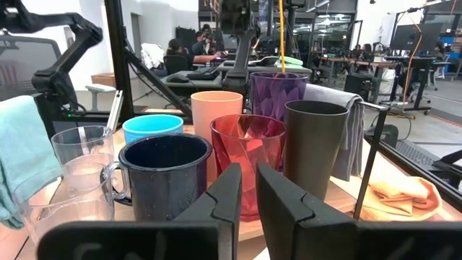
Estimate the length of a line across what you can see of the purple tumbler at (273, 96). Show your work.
Real size ≈ 7.9 cm
Edges: (251, 95), (302, 98)
Size in pixels = √((302 - 251)² + (98 - 95)²) = 51 px
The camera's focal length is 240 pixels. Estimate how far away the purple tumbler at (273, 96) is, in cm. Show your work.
Distance = focal length · real size / size in pixels = 240 · 7.9 / 51 = 37.2 cm
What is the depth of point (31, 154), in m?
0.248
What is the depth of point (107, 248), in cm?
3.5
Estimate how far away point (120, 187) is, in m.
0.353
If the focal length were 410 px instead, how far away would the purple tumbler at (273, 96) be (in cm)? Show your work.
Distance = focal length · real size / size in pixels = 410 · 7.9 / 51 = 63.5 cm
